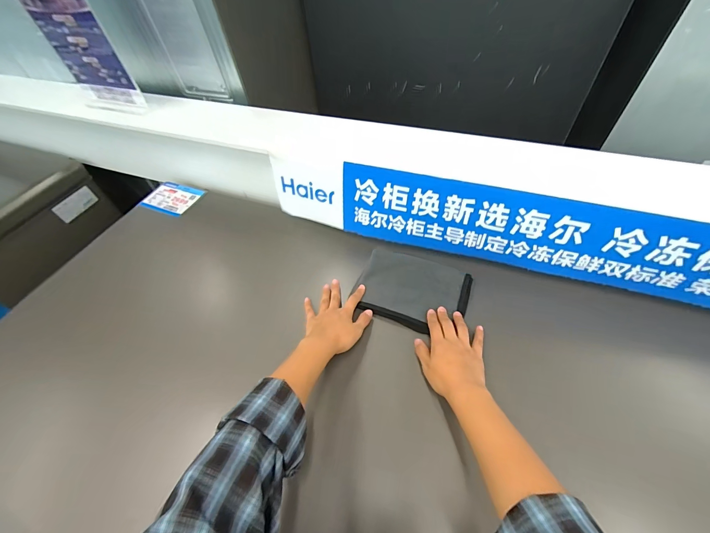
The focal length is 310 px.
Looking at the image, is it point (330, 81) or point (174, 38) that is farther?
point (330, 81)

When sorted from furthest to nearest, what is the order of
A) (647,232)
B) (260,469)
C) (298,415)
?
(647,232) > (298,415) > (260,469)

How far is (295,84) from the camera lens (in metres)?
0.973

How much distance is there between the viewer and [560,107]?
82.2 centimetres

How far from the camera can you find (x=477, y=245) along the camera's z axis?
574 millimetres

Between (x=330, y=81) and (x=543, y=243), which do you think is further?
(x=330, y=81)

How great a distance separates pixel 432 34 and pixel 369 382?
35.97 inches

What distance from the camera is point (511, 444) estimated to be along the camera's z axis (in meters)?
0.321

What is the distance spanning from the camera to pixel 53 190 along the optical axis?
0.948m

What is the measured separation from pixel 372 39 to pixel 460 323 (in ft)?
2.864

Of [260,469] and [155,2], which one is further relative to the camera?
[155,2]

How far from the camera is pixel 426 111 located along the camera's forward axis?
3.210 feet

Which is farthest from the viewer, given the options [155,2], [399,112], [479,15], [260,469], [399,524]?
[399,112]

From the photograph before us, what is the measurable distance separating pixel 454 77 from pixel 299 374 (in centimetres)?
90.9

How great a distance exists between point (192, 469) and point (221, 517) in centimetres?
4.6

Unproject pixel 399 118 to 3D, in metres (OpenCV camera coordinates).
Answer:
(0.146, -0.486, 1.022)

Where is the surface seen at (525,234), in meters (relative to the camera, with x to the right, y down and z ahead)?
(0.288, -0.054, 0.527)

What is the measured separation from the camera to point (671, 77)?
57.8cm

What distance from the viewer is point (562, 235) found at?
1.654ft

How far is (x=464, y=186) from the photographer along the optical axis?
0.519 m

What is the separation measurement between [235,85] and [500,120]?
0.741 metres

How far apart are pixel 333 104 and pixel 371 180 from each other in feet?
2.064

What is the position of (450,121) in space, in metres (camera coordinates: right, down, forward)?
(0.298, -0.450, 0.971)
